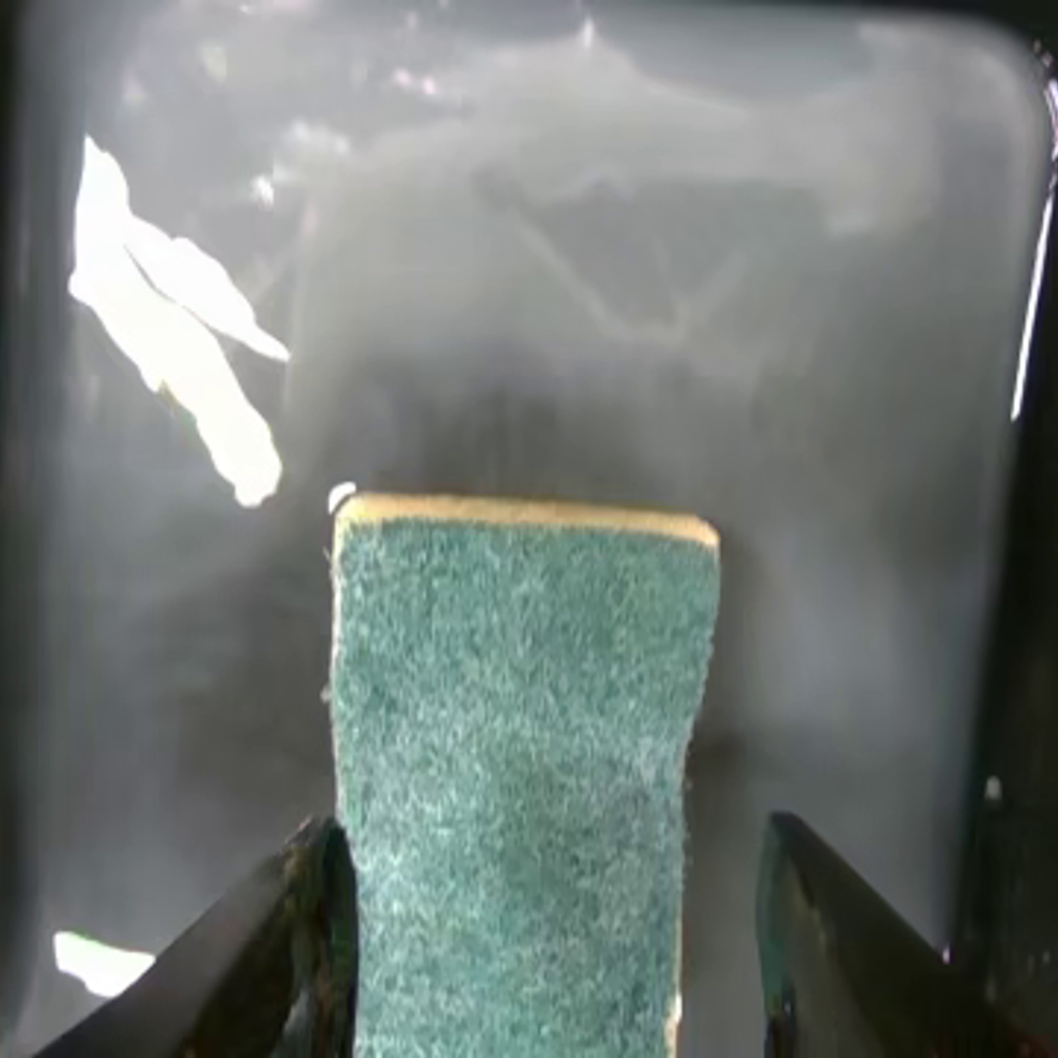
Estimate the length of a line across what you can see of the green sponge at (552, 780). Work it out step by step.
Real span ≈ 4.9 cm
Edge pixels: (339, 776), (680, 783)
Span in pixels = √((680 - 339)² + (783 - 776)²) = 341 px
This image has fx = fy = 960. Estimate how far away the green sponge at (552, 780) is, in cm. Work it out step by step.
Depth = focal length · real span / span in pixels = 960 · 4.9 / 341 = 13.8 cm
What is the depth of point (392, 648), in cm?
13.3
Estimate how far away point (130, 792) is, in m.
0.164
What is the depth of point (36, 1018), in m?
0.168
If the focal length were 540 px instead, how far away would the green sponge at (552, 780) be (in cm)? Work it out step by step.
Depth = focal length · real span / span in pixels = 540 · 4.9 / 341 = 7.8 cm
